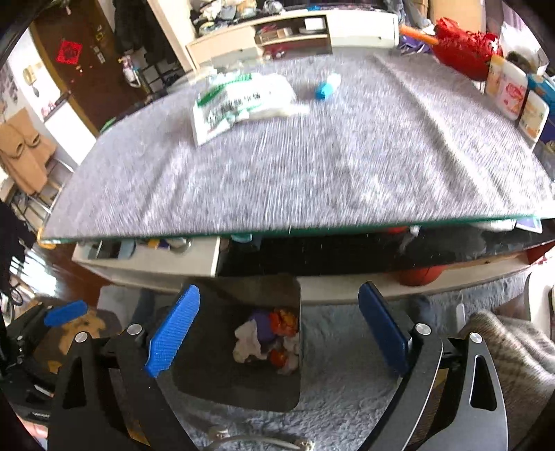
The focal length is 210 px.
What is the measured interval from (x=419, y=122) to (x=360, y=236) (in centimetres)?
19.1

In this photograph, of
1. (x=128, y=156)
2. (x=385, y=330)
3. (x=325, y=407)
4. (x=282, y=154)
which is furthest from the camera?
(x=325, y=407)

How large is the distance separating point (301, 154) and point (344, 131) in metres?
0.052

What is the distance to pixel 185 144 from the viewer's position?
23.5 centimetres

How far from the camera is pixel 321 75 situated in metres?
0.266

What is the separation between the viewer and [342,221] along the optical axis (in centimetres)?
13.5

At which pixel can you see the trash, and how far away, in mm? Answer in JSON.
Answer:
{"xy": [269, 338], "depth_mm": 421}

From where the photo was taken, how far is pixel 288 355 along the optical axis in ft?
1.313

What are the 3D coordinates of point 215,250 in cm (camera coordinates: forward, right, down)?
(34.5, -10.3, 3.8)

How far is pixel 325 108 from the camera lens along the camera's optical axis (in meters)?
0.210

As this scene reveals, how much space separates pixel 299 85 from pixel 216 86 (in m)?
0.123

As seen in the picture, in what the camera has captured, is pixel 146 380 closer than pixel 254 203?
Yes

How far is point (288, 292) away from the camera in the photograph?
27.9 centimetres

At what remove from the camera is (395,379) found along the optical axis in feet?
1.092

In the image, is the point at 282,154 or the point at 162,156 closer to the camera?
the point at 282,154

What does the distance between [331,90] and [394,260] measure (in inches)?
10.03

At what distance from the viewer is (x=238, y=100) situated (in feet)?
0.658

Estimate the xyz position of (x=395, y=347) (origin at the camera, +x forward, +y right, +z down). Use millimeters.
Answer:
(61, 44, 44)
